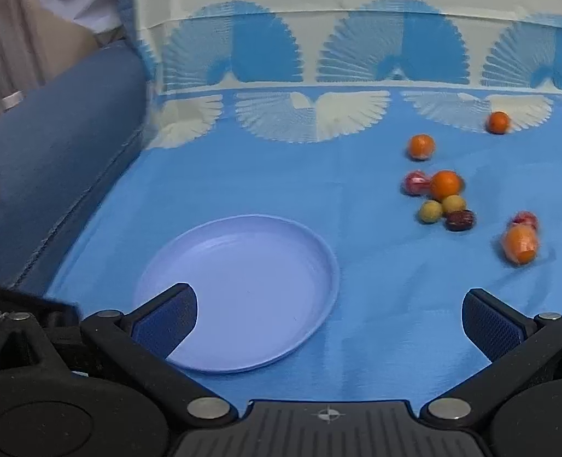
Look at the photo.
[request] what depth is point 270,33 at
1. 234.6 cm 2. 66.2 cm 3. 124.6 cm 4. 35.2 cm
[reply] 2
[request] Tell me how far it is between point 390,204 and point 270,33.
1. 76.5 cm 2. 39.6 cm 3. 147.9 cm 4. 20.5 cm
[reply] 2
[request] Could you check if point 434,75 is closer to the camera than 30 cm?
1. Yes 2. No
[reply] 2
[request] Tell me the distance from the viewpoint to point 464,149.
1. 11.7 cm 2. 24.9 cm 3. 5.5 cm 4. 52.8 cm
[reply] 4
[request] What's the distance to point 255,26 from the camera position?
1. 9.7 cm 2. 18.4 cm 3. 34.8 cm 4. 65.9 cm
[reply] 4
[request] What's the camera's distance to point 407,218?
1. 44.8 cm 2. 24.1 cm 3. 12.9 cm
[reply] 1
